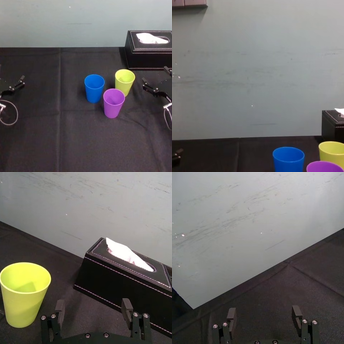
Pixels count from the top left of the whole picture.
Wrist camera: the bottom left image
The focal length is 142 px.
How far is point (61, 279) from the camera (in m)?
0.33
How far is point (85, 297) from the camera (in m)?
0.30
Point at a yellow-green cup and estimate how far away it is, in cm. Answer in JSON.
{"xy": [24, 293], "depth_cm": 16.1}
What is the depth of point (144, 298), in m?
0.27
